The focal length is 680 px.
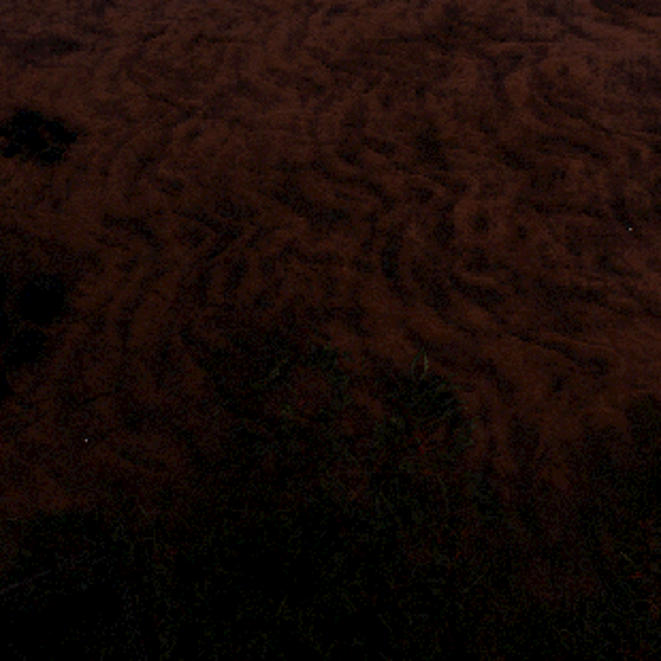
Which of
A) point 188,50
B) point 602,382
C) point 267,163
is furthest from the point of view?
point 188,50

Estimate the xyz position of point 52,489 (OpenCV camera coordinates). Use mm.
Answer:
(-1129, 628, 2764)

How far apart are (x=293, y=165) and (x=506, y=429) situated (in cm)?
215

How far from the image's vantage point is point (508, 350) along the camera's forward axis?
3285 mm

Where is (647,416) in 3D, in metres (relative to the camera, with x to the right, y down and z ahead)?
(1.32, 0.34, 3.07)

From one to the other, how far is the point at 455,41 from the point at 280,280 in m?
3.03

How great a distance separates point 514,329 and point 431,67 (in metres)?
2.65

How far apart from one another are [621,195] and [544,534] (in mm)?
2244

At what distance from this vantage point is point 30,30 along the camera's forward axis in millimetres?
5460

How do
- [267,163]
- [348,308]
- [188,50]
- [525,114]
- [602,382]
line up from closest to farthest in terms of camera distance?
[602,382] < [348,308] < [267,163] < [525,114] < [188,50]

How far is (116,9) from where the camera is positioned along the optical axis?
5785 mm

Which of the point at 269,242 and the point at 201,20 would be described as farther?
the point at 201,20

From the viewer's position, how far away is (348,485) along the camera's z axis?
283cm

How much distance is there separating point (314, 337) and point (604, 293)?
4.83 ft

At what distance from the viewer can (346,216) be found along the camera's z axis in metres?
3.94

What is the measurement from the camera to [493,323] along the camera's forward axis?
11.1 ft

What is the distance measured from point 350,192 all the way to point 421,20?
2.52 meters

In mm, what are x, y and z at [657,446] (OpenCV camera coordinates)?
(1319, 451, 2986)

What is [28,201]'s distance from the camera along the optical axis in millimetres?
3960

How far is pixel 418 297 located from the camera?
3.52 metres

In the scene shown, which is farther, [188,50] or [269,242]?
[188,50]

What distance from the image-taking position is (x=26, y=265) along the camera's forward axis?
3.60m
